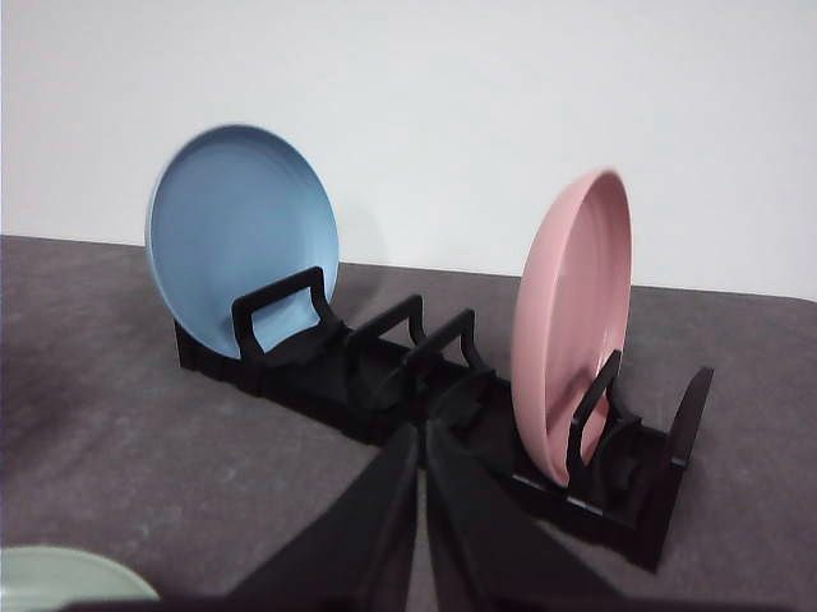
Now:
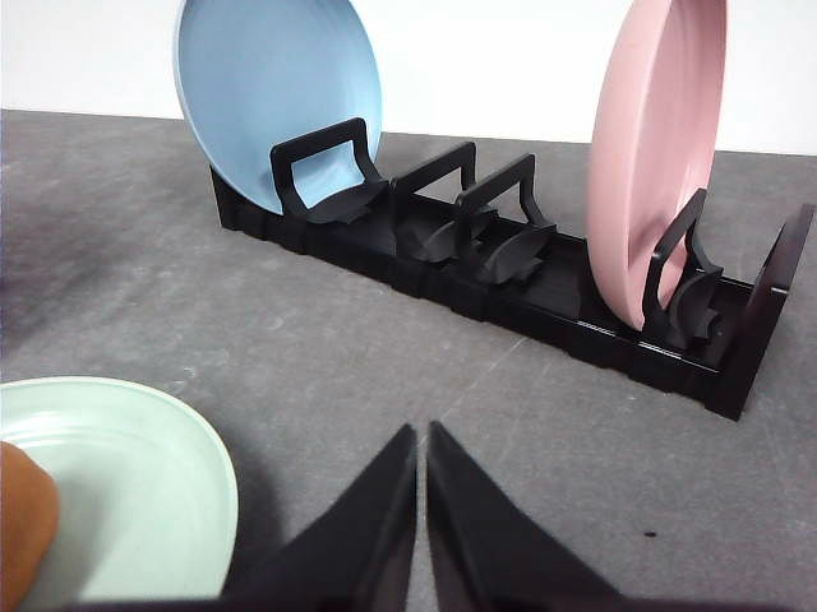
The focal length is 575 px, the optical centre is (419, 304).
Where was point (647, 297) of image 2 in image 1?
[570, 457]
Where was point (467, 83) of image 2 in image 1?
[418, 223]
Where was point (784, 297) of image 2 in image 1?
[682, 467]
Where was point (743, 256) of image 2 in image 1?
[663, 397]
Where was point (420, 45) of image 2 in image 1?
[375, 190]
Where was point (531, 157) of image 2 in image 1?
[471, 312]
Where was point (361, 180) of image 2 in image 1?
[317, 321]
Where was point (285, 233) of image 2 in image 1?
[242, 375]
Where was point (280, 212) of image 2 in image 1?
[238, 357]
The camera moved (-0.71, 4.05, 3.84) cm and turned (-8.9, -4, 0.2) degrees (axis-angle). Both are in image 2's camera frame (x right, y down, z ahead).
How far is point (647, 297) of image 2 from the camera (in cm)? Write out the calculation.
Same point in image 1: (570, 457)
Lens distortion: small
Without the rotation = (570, 457) rotated by (8.9, 4, -0.2) degrees = (609, 366)
Parallax in y = 366 - 297 = 69 px
Pixels from centre = 366 - 304 = 62 px
Depth = (focal length * move down - pixels from centre * move ahead) / parallax = (575 * 4.05 - 62 * 3.84) / 69 = (2328.75 - 238.08) / 69 = 2090.67 / 69 = 30.3 cm
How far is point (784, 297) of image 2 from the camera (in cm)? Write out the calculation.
Same point in image 1: (682, 467)
Lens distortion: small
Without the rotation = (682, 467) rotated by (8.9, 4, -0.2) degrees = (723, 377)
Parallax in y = 377 - 297 = 80 px
Pixels from centre = 377 - 304 = 73 px
Depth = (focal length * move down - pixels from centre * move ahead) / parallax = (575 * 4.05 - 73 * 3.84) / 80 = (2328.75 - 280.32) / 80 = 2048.43 / 80 = 25.6 cm
